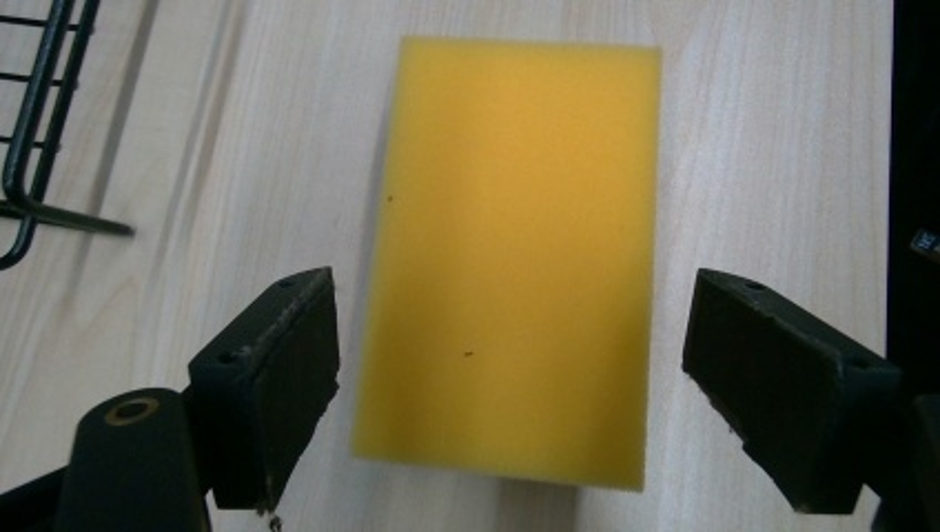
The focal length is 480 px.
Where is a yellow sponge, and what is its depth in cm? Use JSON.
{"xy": [511, 256], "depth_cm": 11.9}
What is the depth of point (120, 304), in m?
0.158
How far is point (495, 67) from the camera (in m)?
0.127
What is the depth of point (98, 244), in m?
0.162
